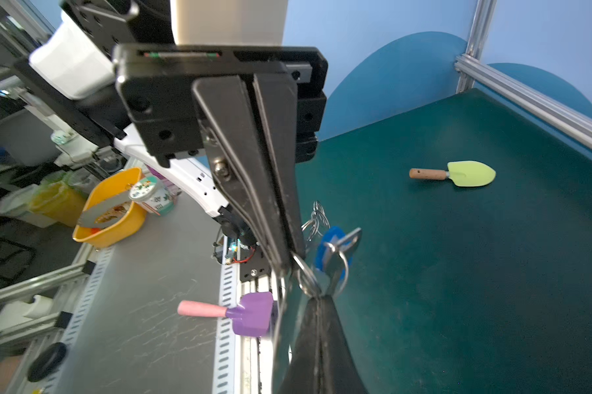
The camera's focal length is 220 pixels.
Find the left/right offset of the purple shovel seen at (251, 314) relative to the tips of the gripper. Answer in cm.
To line the gripper up with the purple shovel seen at (251, 314), it needs to move 12.5 centimeters to the left.
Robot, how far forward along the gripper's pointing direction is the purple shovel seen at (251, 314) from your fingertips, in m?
Looking down the gripper's axis, the fingertips are behind the purple shovel seen at (251, 314) by 0.209 meters.
